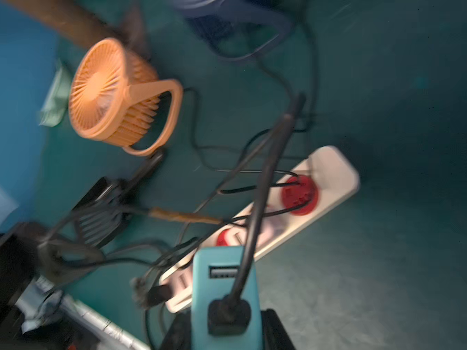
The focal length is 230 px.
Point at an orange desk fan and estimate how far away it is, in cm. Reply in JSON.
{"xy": [117, 85], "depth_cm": 30.7}
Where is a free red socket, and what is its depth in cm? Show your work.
Pixel: (294, 195)
Endpoints: (295, 177), (305, 214)
Size in the image = sqrt((305 - 295)^2 + (214 - 177)^2) = 38 px
Real size ≈ 3.5 cm
Depth = focal length * real size / size in the image = 230 * 3.5 / 38 = 21.2 cm
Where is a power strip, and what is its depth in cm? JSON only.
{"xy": [334, 173], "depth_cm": 21.2}
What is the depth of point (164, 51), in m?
0.400
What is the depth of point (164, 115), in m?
0.380
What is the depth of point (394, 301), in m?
0.200
